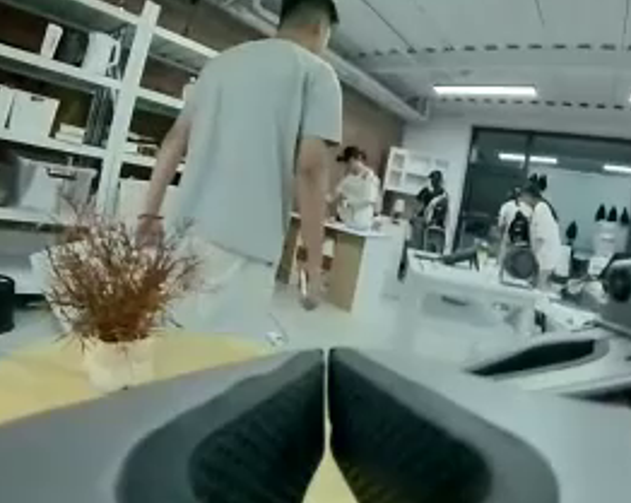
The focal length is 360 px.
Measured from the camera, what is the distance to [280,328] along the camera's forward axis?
2.737 metres

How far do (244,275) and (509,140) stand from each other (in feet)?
16.313

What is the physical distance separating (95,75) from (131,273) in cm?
198.0

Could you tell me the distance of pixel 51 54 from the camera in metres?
1.548

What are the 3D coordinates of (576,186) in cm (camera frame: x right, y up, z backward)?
(364.1, 76.8, -434.0)

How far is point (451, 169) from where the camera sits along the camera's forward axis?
5.115m

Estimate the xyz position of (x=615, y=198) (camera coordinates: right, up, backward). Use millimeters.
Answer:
(4056, 543, -4044)

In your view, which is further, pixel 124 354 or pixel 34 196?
pixel 34 196

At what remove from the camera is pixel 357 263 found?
3350mm

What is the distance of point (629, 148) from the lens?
382.6cm

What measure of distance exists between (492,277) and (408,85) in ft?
12.284

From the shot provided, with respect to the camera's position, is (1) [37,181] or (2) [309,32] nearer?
(2) [309,32]

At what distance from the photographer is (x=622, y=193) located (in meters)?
3.975

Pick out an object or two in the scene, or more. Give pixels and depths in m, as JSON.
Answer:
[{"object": "grey T-shirt", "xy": [254, 152], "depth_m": 0.880}, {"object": "round pale-wood bench", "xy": [20, 393], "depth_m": 0.405}, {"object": "small white pot", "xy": [119, 362], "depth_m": 0.470}]

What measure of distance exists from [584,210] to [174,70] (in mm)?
5276

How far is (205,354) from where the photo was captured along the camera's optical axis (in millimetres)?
661

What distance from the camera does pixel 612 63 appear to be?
8.349 ft

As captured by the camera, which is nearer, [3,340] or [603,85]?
[3,340]
